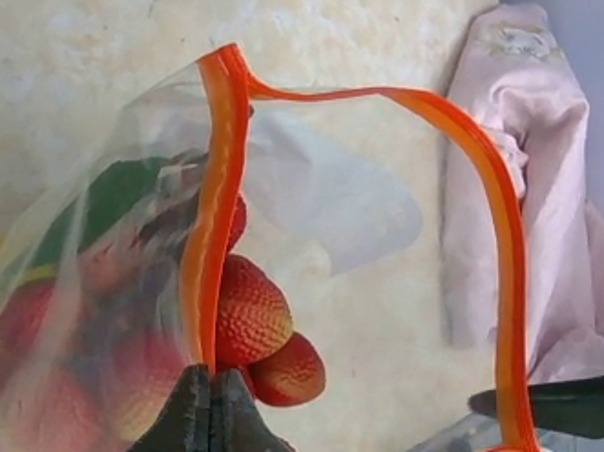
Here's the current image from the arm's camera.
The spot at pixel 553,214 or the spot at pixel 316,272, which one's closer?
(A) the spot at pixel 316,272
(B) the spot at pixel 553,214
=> (A) the spot at pixel 316,272
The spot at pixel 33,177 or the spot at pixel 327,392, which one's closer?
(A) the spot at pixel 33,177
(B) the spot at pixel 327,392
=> (A) the spot at pixel 33,177
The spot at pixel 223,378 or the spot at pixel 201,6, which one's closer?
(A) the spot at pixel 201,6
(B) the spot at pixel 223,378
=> (B) the spot at pixel 223,378
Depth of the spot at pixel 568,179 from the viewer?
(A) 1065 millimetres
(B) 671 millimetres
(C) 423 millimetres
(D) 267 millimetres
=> (B) 671 millimetres
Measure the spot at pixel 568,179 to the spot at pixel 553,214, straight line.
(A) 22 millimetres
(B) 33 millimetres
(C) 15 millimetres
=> (B) 33 millimetres
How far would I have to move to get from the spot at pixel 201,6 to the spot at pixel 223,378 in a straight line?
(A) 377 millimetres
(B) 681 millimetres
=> (A) 377 millimetres
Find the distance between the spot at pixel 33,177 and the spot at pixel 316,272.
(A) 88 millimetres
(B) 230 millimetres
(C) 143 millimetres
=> (B) 230 millimetres
